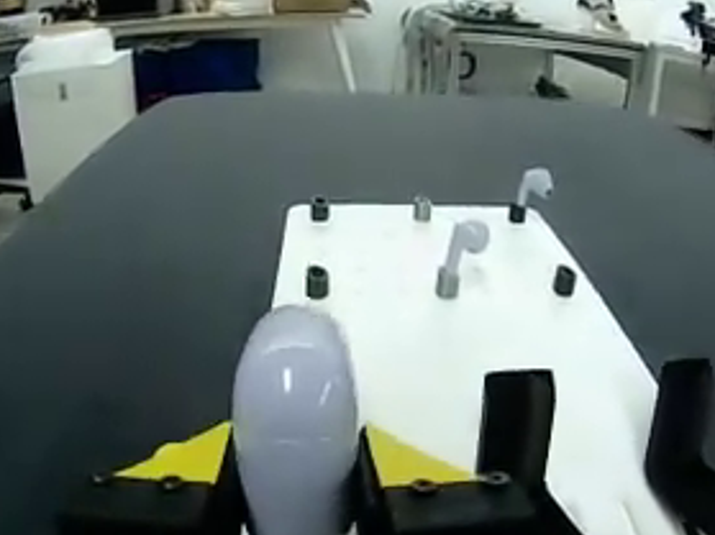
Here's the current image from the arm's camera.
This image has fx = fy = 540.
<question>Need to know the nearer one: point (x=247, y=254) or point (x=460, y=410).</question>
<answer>Point (x=460, y=410) is nearer the lens.</answer>
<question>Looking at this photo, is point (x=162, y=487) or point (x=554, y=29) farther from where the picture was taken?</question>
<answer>Point (x=554, y=29).</answer>
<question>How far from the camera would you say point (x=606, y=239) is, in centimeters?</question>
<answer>32.6 centimeters.</answer>
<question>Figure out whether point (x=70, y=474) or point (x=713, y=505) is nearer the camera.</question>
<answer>Point (x=713, y=505), I think.</answer>
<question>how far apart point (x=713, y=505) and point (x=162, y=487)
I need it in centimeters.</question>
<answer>I'd say 14.7 centimeters.</answer>
